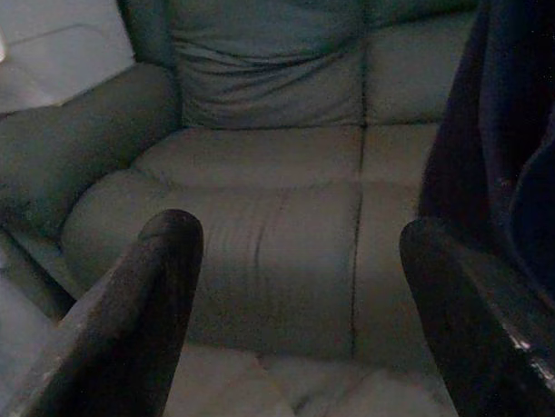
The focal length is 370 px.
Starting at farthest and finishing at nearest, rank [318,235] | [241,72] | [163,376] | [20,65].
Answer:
[241,72]
[20,65]
[318,235]
[163,376]

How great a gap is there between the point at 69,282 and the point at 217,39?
2.059ft

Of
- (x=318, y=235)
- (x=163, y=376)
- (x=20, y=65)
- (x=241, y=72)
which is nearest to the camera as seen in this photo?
(x=163, y=376)

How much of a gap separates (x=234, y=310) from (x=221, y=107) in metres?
0.506

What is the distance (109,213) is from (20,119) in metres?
0.275

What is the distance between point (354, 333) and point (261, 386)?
310mm

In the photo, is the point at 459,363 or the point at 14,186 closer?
the point at 459,363

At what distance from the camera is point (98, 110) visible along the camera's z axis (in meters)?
0.766

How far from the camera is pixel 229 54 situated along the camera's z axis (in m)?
0.855

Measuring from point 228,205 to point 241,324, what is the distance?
209mm

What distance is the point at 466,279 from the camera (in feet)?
0.222

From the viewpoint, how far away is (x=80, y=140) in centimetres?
70.3

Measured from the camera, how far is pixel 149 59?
3.136 feet

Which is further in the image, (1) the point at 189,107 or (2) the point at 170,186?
(1) the point at 189,107

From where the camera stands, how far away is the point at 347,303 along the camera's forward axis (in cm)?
52.6

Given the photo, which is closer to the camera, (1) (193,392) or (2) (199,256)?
(2) (199,256)

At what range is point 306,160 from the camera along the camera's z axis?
730mm

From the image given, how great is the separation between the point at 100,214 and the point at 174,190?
5.33 inches

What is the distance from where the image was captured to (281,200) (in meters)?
0.614

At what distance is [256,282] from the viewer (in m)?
0.553

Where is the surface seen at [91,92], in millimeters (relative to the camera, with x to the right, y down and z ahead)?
(-405, -253, 798)

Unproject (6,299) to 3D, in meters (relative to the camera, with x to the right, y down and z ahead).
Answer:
(-0.411, 0.138, 0.554)

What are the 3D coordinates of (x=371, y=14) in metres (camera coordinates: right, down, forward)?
(0.217, -0.443, 0.836)
